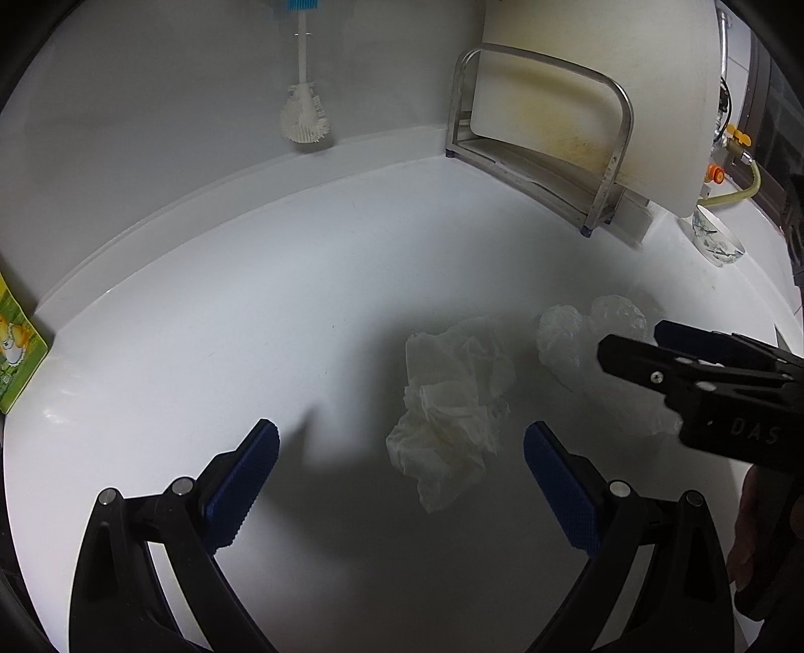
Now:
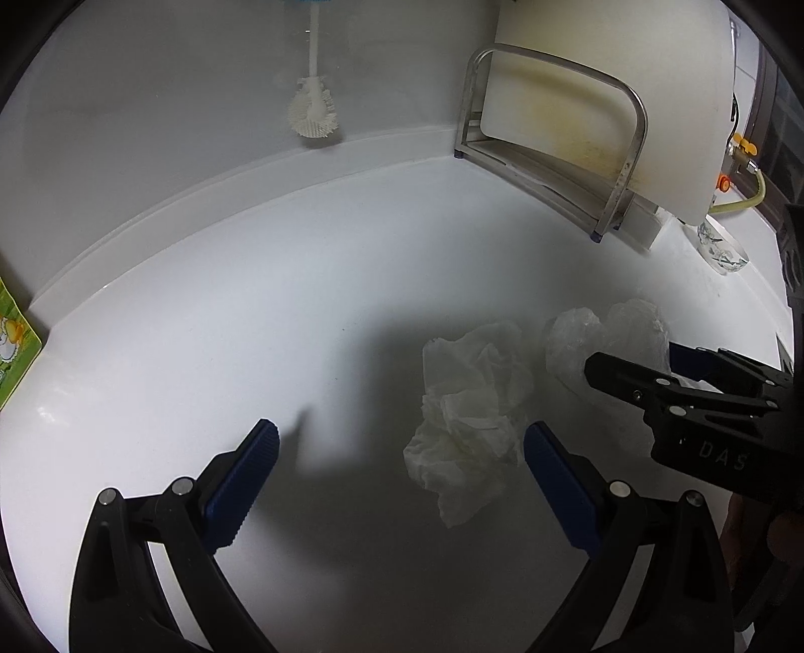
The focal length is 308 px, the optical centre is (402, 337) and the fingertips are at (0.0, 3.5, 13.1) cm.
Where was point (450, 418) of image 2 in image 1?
[427, 406]
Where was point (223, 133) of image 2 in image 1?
[218, 141]
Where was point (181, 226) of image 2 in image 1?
[180, 231]
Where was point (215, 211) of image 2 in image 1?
[213, 216]
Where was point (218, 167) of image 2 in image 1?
[215, 173]
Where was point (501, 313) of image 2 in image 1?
[489, 308]
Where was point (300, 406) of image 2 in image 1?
[305, 404]
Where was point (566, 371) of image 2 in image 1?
[559, 363]
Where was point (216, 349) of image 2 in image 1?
[215, 349]
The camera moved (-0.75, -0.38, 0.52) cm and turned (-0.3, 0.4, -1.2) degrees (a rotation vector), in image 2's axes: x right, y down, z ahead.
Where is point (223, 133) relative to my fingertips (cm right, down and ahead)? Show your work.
In image 1: (218, 141)
Lens distortion: too large to triangulate
Estimated depth ≈ 18.6 cm
Right of the camera ≈ -15.2 cm
Down from the camera ≈ -17.3 cm
Offset = (right, down, depth) - fingertips = (-15.2, -17.3, 18.6) - (0.0, 3.5, 13.1) = (-15.2, -20.8, 5.5) cm
Would the fingertips close on that exact spot? no
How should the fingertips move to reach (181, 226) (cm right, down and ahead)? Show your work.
In image 1: (180, 231)
Lens distortion: too large to triangulate
Estimated depth ≈ 21.3 cm
Right of the camera ≈ -20.1 cm
Down from the camera ≈ -10.0 cm
Offset = (right, down, depth) - fingertips = (-20.1, -10.0, 21.3) - (0.0, 3.5, 13.1) = (-20.1, -13.5, 8.2) cm
Would the fingertips close on that exact spot? no
